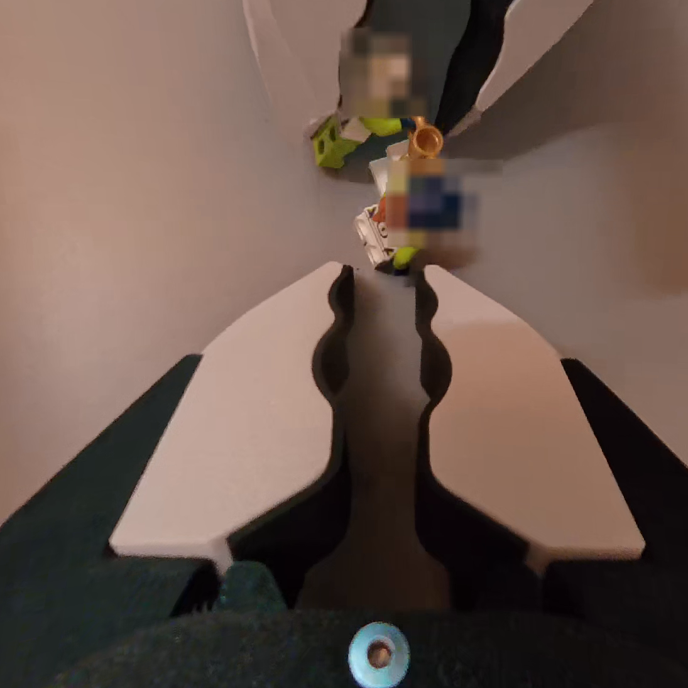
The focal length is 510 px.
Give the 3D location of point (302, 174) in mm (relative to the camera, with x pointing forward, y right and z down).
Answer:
(153, -12, -52)

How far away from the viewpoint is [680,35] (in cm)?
17.6

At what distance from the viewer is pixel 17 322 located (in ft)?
0.459

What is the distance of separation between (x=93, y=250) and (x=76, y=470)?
0.086 metres

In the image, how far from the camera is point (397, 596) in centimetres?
15.1

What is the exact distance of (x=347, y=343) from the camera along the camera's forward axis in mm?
152

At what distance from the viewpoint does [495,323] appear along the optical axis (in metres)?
0.102

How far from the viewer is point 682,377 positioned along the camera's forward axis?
0.168 meters

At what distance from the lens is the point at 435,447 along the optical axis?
3.02 inches

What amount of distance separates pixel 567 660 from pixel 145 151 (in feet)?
0.495

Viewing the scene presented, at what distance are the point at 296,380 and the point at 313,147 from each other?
8.9 centimetres

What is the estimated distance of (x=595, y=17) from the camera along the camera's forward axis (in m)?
0.171

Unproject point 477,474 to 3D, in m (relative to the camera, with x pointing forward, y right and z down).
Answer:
(0.072, 0.020, 0.018)

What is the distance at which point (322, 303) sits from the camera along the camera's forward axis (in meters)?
0.109

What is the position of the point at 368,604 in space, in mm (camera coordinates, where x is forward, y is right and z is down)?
(150, 8, 73)
